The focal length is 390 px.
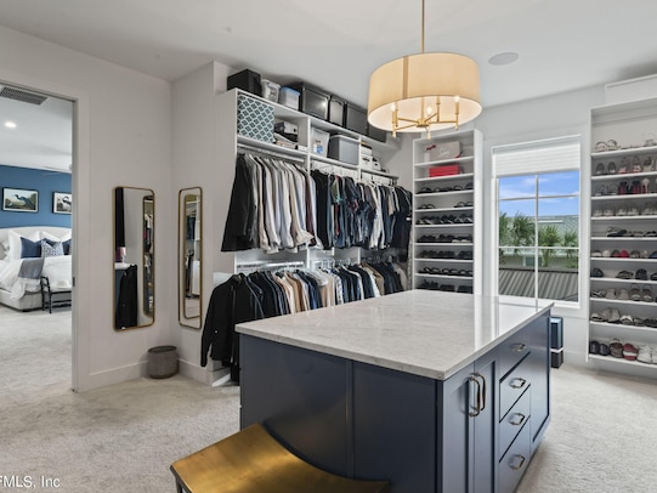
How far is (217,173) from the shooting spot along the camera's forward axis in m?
3.33

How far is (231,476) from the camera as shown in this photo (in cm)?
119

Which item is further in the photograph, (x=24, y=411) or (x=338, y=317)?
(x=24, y=411)

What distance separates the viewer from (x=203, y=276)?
3.41 meters

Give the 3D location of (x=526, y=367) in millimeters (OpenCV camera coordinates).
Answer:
(994, 609, 2011)

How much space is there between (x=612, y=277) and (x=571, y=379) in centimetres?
109

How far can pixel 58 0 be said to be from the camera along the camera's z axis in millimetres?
2450

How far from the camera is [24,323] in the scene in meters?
5.57

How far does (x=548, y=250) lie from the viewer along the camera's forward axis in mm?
4465

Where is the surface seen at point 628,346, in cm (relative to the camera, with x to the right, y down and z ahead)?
(276, 92, 372)

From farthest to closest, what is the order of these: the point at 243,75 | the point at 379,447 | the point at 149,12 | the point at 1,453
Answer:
the point at 243,75
the point at 149,12
the point at 1,453
the point at 379,447

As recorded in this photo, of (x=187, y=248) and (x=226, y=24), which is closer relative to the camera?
(x=226, y=24)

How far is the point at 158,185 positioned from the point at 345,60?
81.7 inches

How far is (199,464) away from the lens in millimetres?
1211

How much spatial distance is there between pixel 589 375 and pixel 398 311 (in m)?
2.81

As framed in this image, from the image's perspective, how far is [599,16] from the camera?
109 inches

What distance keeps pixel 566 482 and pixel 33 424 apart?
329 cm

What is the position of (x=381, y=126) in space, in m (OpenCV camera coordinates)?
(0.31, -0.70, 2.29)

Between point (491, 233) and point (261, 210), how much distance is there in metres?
2.90

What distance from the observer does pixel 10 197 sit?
24.6 ft

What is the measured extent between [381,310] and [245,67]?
2.63m

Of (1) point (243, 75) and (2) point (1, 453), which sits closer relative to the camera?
(2) point (1, 453)

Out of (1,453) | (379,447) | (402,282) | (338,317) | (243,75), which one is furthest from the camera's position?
(402,282)
